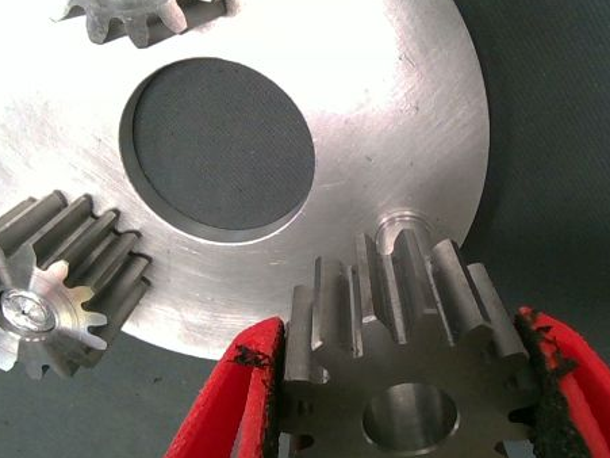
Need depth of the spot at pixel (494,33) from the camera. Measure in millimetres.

around 113 mm

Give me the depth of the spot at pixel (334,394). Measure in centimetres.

around 8.2 cm

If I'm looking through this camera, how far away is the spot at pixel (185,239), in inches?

around 5.8 in

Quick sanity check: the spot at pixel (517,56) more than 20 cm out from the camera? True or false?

false

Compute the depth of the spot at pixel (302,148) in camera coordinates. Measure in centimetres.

around 13.5 cm

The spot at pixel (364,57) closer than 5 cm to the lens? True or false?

false

